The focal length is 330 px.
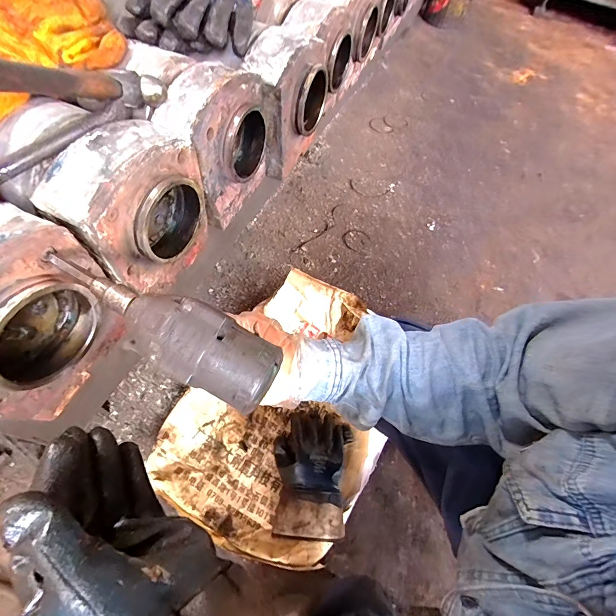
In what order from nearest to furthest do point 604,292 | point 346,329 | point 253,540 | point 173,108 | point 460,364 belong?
1. point 460,364
2. point 173,108
3. point 253,540
4. point 346,329
5. point 604,292

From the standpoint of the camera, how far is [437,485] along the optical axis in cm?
41.1

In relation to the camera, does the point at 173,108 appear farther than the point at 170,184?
Yes

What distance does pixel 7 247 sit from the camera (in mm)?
262

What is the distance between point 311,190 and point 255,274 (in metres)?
0.448

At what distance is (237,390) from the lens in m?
0.240

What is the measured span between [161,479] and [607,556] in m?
0.658

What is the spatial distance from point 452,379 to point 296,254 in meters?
0.803

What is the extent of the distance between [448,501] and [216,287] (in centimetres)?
77.3

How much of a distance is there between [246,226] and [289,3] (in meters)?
0.617

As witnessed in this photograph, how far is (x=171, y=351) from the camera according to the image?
9.51 inches

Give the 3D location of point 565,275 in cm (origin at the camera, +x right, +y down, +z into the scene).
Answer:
(91.6, -11.5, 118.9)

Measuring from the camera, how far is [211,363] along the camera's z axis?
0.789 feet

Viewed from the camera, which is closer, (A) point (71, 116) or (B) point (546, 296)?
(A) point (71, 116)

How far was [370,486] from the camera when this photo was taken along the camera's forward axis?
0.721 metres

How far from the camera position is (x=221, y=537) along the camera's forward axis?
0.607 metres

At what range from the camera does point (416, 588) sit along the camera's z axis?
63.6 centimetres

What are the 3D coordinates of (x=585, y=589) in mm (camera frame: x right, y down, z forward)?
(188, 191, 227)

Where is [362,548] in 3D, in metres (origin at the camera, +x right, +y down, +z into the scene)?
(0.108, 0.478, 0.666)

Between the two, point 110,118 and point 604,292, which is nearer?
point 110,118

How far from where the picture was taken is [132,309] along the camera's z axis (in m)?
0.255

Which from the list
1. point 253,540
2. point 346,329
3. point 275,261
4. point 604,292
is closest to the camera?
point 253,540

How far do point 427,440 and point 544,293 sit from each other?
3.307 ft
